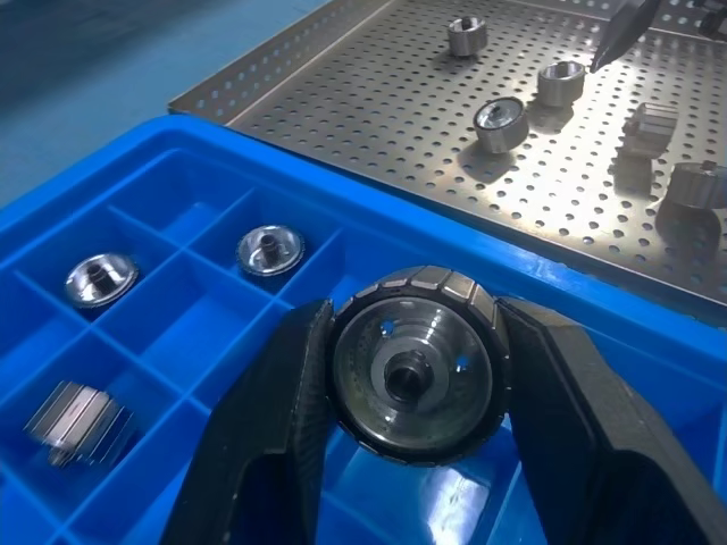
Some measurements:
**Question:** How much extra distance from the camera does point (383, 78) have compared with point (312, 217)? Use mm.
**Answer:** 175 mm

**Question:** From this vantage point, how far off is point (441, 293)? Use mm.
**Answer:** 88 mm

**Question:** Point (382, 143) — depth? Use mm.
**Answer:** 332 mm

